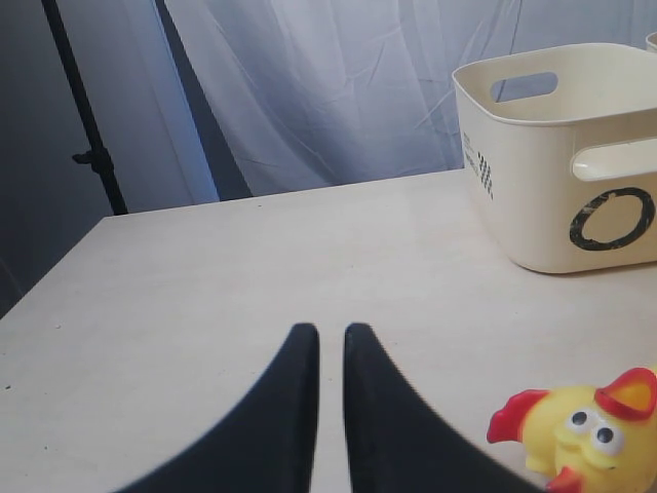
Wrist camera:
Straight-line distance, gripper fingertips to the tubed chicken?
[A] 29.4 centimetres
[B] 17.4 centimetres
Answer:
[B]
